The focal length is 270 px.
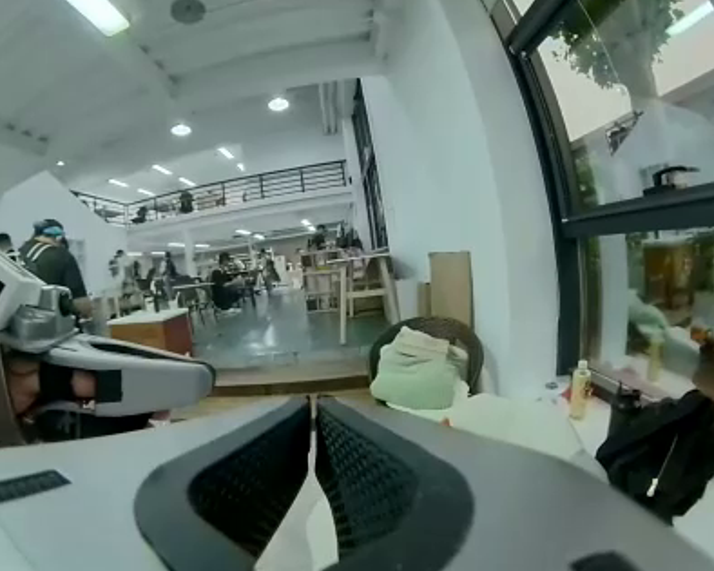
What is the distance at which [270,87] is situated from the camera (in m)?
1.936

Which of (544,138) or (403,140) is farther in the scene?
(403,140)

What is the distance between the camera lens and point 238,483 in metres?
0.067

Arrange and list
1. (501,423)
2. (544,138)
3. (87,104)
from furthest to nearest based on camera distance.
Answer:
1. (87,104)
2. (544,138)
3. (501,423)

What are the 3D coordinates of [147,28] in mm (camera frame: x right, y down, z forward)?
(-1416, -1817, 1075)

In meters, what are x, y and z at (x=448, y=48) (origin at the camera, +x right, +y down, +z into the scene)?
(0.478, -1.104, 1.012)

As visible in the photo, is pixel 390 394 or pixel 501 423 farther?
pixel 390 394

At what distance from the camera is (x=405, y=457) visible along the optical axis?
0.068 metres

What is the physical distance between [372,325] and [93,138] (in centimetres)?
363.2

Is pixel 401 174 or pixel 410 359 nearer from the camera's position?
pixel 410 359

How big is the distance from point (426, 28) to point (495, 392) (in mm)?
1922

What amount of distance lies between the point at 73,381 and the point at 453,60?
60.84 inches

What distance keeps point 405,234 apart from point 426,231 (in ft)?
2.251

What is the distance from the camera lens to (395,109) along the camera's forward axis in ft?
6.841

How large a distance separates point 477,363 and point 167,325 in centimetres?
213.2

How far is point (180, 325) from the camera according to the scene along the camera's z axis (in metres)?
2.016

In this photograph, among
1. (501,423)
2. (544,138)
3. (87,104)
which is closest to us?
(501,423)

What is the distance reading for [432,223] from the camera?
6.141 ft

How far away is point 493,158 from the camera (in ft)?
3.293

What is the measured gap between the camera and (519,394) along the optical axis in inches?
43.75

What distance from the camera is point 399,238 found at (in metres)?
2.933

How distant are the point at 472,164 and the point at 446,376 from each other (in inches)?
36.68

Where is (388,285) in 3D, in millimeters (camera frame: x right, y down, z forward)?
(270, 2, 2328)
